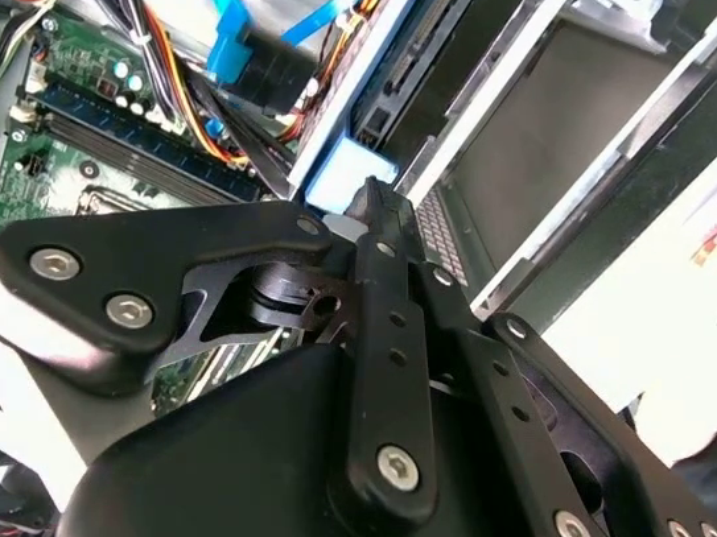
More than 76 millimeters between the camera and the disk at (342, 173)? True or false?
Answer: true
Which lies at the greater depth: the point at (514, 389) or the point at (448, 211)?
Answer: the point at (448, 211)
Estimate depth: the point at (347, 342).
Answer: around 92 millimeters
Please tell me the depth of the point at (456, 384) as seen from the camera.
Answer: around 100 millimeters
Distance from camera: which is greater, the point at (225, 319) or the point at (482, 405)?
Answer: the point at (225, 319)
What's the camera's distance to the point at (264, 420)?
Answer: around 73 millimeters
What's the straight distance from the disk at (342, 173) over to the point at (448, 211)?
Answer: around 132 millimeters
